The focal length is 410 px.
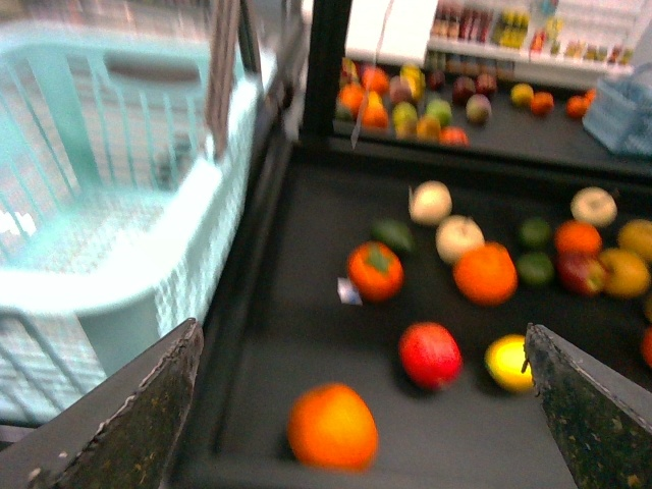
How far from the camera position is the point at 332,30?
0.824m

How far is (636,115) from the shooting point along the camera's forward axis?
4.169 feet

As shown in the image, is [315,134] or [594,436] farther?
[315,134]

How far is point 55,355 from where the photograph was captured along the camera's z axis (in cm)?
22.1

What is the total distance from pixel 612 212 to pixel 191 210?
3.306 feet

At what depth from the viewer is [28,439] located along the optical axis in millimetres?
62

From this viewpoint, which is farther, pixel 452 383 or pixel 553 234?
pixel 553 234

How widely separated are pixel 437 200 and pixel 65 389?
71.4 cm

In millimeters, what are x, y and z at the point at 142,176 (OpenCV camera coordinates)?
(-236, -94, 520)

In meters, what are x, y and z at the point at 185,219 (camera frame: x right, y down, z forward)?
(-0.073, -0.016, 0.213)

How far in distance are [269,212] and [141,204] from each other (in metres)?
0.241

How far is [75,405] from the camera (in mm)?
69

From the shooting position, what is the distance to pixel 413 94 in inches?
55.05

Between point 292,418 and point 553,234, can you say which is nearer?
point 292,418

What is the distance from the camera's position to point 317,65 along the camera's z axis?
865 millimetres

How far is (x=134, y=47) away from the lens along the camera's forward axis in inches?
17.11

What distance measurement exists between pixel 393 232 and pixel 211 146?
517 millimetres

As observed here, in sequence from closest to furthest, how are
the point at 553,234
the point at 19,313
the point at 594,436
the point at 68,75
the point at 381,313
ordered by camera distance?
1. the point at 594,436
2. the point at 19,313
3. the point at 68,75
4. the point at 381,313
5. the point at 553,234

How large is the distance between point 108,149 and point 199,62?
0.165m

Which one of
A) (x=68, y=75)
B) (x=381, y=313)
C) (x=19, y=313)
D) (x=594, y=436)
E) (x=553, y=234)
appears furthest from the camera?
(x=553, y=234)

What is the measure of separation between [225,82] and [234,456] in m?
0.399

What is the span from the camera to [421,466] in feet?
1.564

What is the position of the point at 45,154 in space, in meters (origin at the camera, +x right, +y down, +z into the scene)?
(-0.307, -0.104, 0.441)
